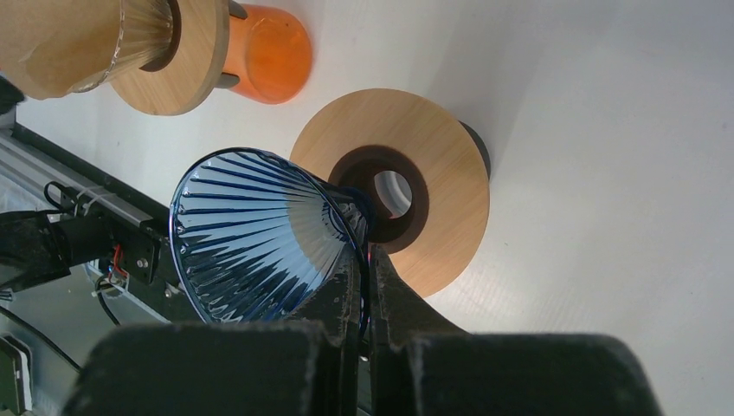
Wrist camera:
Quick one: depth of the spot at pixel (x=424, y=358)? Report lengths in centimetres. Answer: 3.2 cm.
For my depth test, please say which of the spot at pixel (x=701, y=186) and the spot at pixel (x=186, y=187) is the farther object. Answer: The spot at pixel (x=701, y=186).
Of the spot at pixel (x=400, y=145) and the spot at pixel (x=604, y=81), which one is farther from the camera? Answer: The spot at pixel (x=604, y=81).
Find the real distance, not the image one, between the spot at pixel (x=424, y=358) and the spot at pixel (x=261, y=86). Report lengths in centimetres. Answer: 33.4 cm.
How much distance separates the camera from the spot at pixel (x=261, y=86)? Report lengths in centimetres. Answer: 32.7 cm.
